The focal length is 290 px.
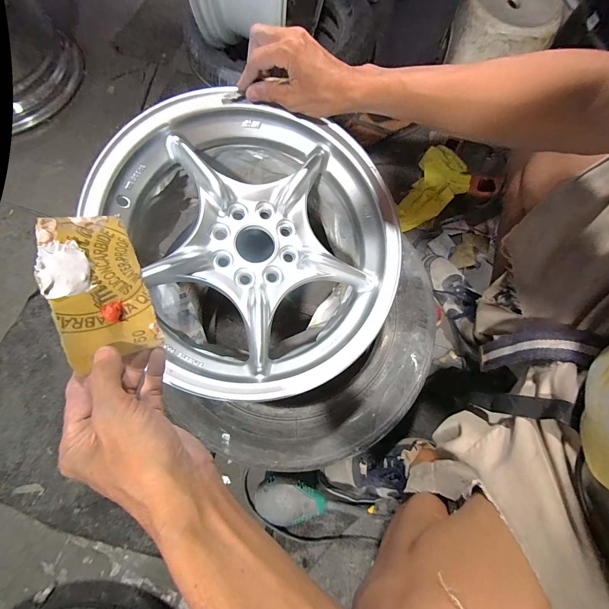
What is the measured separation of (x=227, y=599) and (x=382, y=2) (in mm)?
1400

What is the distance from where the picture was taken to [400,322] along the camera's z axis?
54.0 centimetres

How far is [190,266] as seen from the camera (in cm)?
37.4

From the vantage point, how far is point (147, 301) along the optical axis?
10.01 inches

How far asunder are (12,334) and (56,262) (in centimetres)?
72.2

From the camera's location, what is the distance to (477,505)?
29.7 centimetres

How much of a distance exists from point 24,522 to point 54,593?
0.144m

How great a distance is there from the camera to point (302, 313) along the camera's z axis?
70.8 centimetres

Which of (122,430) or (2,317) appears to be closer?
(122,430)

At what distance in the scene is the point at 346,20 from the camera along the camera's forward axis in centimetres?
81.8

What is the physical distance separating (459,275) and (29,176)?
1.140 meters

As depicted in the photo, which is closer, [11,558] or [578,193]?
[578,193]

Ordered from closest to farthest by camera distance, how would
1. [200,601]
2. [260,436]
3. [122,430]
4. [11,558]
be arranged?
[200,601] → [122,430] → [260,436] → [11,558]

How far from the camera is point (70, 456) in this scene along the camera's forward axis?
0.632 feet

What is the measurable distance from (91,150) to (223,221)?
72.8 centimetres

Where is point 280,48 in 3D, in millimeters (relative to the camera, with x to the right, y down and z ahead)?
(-27, -287, 331)

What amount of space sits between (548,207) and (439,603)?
1.464 ft

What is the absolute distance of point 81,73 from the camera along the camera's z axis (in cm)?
92.3

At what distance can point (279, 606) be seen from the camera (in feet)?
0.527

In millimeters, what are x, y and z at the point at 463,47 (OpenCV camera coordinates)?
(397, -642, 736)

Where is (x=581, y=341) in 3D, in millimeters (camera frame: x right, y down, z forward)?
(299, 40, 318)

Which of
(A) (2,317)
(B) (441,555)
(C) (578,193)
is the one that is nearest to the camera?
(B) (441,555)

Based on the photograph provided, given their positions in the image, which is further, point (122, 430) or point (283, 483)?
point (283, 483)
